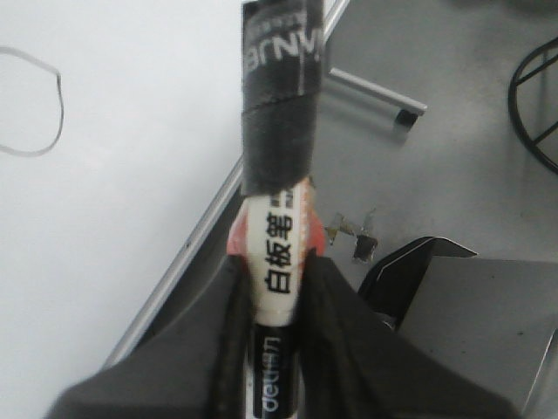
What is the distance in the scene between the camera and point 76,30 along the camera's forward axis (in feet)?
0.993

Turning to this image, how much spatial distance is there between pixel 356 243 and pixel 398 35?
2.356 feet

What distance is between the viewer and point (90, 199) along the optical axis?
1.092 ft

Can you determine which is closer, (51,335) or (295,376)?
(295,376)

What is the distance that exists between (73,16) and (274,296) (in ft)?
0.908

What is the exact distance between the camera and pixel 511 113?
1.249 metres

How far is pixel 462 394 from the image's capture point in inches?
2.40

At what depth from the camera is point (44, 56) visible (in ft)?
0.956

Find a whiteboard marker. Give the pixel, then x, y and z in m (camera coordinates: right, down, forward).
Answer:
(281, 218), at (0.000, 0.007, 0.111)

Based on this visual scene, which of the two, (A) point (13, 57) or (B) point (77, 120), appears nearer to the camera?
(A) point (13, 57)

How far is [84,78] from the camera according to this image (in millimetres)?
312

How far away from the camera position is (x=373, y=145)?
1221mm

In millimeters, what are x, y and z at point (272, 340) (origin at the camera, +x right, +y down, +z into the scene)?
(-2, 41, 118)

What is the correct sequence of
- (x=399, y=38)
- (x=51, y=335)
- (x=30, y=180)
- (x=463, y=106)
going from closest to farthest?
(x=30, y=180) → (x=51, y=335) → (x=463, y=106) → (x=399, y=38)

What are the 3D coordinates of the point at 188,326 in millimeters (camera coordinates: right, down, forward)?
(-18, 26, 83)

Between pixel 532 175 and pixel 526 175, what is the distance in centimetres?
1.6

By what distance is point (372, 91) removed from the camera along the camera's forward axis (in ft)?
4.047

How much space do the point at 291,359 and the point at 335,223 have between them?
102.3 cm

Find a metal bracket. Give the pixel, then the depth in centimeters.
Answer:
[377, 95], 123.6 centimeters
